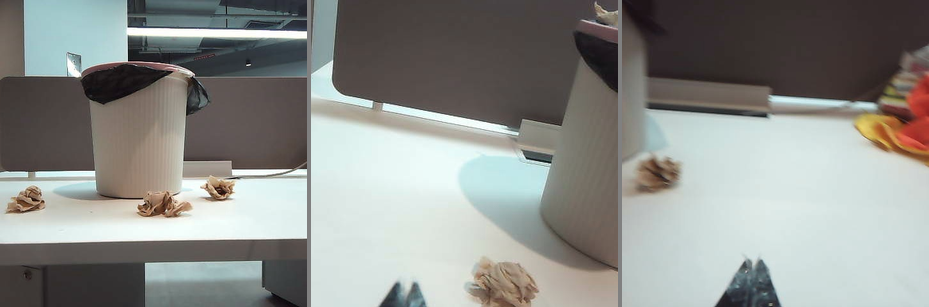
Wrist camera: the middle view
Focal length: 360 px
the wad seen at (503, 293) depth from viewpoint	0.333 meters
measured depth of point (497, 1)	0.713 meters
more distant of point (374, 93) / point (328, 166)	point (374, 93)
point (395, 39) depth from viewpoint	0.727 meters
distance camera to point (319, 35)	1.835 meters
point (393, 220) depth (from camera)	0.433 meters
